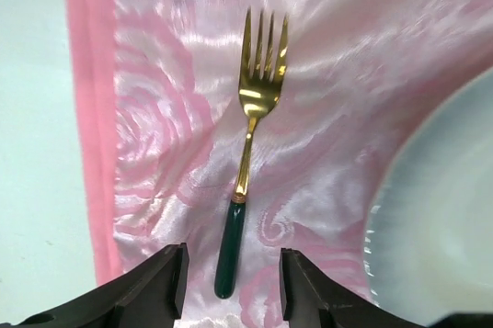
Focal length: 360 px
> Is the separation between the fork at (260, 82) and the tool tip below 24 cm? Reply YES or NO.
YES.
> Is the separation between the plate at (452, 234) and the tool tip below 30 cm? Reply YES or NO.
YES.
